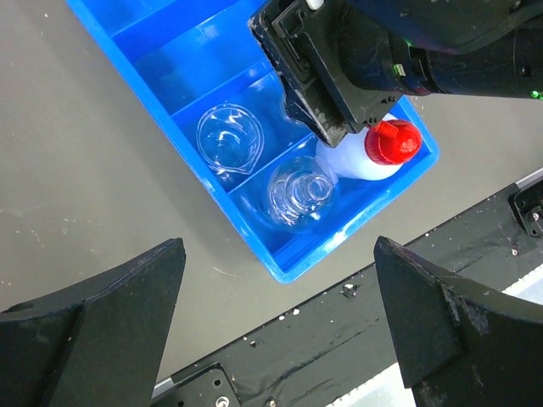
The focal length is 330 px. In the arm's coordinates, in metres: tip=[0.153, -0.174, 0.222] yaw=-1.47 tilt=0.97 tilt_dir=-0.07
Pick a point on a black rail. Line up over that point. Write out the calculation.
Black rail: at (356, 340)
Where the gripper would land: (243, 238)
Gap right in the picture ≈ 0.140 m
Gap up in the picture ≈ -0.120 m
Picture right, in the arm's axes = (cos(yaw), sin(yaw)) = (cos(-1.47), sin(-1.47)) = (0.101, -0.995)
Picture up, in the arm's axes = (-sin(yaw), cos(yaw)) = (0.995, 0.101)
Move = gap right * picture right + gap up * picture up = 0.140 * (0.101, -0.995) + (-0.120) * (0.995, 0.101) = (-0.105, -0.151) m
Target = tip + move = (0.153, -0.174) + (-0.105, -0.151) = (0.048, -0.325) m
Distance to move = sqrt((-0.105)^2 + (-0.151)^2) = 0.184 m
Lined up already (within 0.02 m)? 0.184 >= 0.02, so no
